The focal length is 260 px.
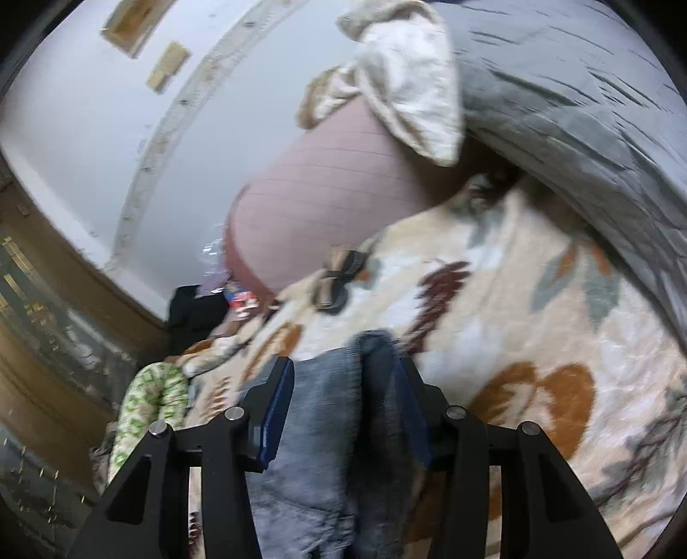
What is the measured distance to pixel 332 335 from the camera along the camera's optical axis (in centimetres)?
35.0

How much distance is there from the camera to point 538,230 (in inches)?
8.36

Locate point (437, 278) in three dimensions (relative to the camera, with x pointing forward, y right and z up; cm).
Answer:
(28.0, 10.7, 1.6)

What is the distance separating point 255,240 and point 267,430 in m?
0.501

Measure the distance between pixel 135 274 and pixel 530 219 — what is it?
1.532 m

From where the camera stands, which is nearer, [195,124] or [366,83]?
[366,83]

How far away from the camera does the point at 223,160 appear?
0.660 meters

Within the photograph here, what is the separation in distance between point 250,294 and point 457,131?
58.4 cm

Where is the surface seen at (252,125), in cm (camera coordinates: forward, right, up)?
(58.3, -24.6, 46.0)

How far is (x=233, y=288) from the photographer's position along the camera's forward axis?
659 mm

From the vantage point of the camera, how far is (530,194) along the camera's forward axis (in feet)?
0.744

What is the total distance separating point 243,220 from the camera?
21.15 inches

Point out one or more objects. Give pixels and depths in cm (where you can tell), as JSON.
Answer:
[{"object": "grey quilt", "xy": [580, 108]}, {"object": "pants", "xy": [339, 430]}, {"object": "pink bolster", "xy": [318, 207], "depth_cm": 44.2}]

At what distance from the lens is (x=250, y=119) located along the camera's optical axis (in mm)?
570

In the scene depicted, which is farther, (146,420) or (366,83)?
(146,420)

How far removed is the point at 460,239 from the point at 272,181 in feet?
1.261

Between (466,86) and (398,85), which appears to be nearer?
(466,86)

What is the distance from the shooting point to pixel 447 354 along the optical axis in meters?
0.217
